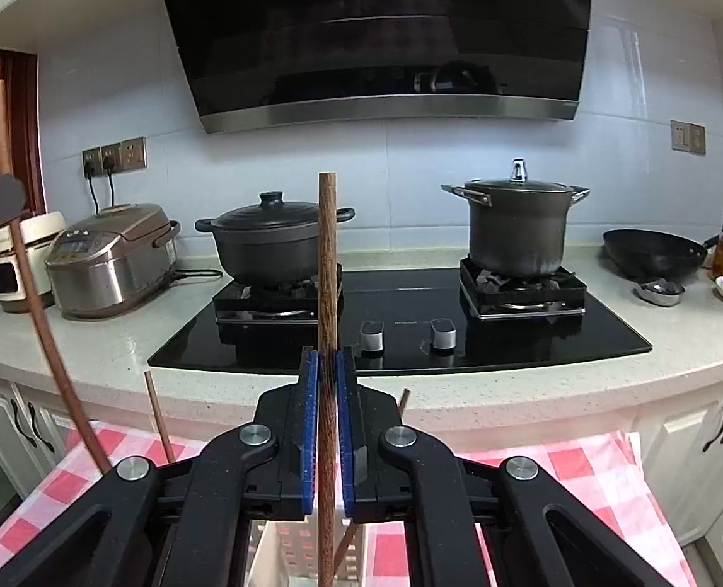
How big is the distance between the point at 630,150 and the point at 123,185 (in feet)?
4.897

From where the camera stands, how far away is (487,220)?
64.3cm

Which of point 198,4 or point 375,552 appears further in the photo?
point 198,4

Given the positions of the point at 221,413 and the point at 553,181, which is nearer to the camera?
the point at 221,413

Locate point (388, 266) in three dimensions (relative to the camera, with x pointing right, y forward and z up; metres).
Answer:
(0.066, 0.949, 0.066)

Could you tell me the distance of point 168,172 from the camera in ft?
3.138

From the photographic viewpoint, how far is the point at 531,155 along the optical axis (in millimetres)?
896

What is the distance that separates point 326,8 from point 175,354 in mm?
701

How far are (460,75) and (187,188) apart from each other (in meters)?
0.764

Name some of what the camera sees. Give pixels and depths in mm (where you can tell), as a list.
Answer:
- rice cooker (109, 258): 679 mm
- red-and-white checked cloth (599, 484): 384 mm
- brown wooden chopstick (327, 258)
- wok (652, 252): 745 mm
- kitchen counter (103, 353): 573 mm

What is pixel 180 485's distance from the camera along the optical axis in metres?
0.066

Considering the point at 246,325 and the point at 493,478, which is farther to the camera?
the point at 246,325

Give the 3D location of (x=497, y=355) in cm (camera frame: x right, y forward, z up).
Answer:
(19.8, 53.8, -9.1)

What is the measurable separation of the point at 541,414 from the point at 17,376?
86.6 cm

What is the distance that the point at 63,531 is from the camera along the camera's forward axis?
42mm

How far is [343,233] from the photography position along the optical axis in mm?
996

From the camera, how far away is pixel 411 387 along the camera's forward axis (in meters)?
0.487

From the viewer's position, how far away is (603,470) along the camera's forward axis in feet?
1.321
